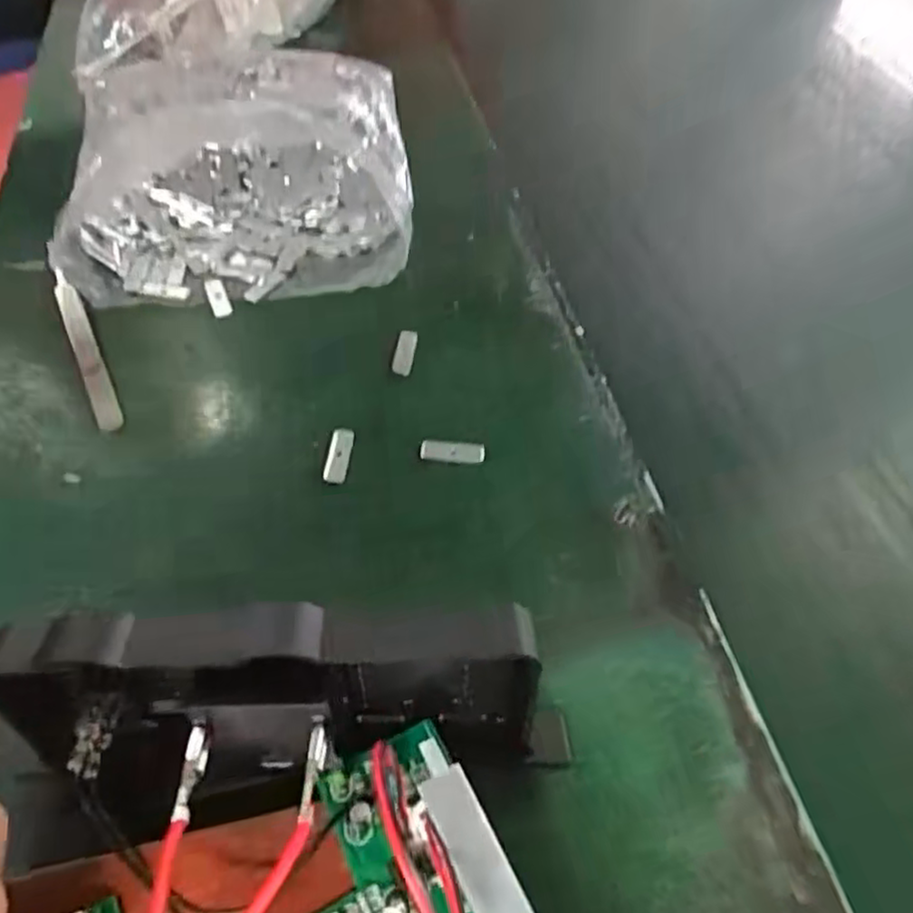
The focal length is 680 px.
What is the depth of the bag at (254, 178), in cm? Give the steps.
Edges: (57, 217), (412, 217)
Real span ≈ 18.9 cm
Apparent span = 412 - 57 = 355 px
Distance = focal length · real span / apparent span = 680 · 18.9 / 355 = 36.2 cm
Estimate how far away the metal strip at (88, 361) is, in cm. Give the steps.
Edges: (60, 271), (114, 431)
Real span ≈ 7.5 cm
Apparent span = √((114 - 60)² + (431 - 271)²) = 169 px
Distance = focal length · real span / apparent span = 680 · 7.5 / 169 = 30.2 cm
